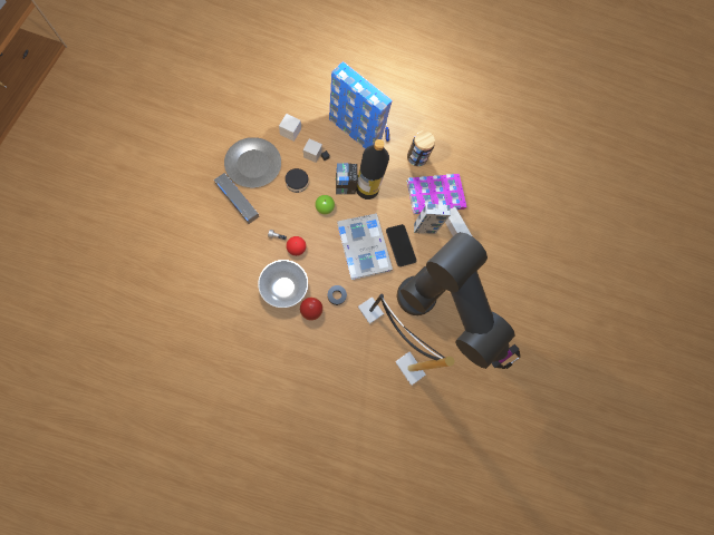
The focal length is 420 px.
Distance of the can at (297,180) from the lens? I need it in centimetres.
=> about 154 cm
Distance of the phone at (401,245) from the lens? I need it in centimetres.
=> about 154 cm
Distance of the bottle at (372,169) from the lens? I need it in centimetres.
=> about 137 cm
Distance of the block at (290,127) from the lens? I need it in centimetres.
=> about 157 cm
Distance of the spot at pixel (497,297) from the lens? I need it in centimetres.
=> about 153 cm
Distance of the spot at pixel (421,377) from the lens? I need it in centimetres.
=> about 141 cm
